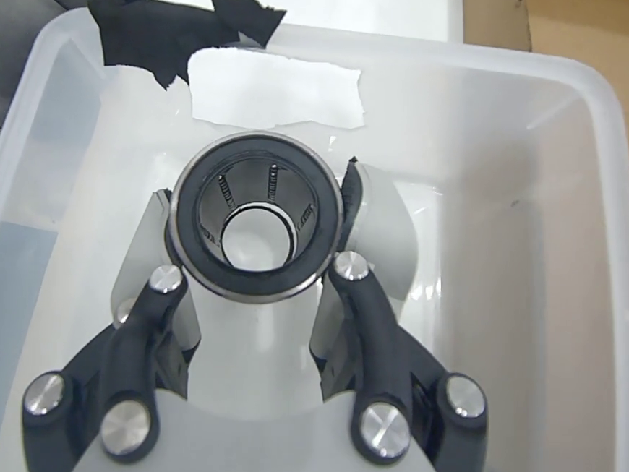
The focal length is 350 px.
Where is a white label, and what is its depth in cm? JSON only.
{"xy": [277, 87], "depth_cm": 13.9}
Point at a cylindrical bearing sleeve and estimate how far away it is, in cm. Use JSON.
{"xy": [196, 236], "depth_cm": 10.4}
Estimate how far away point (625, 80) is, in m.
0.22
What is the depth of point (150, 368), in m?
0.07
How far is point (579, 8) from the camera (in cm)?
23.4
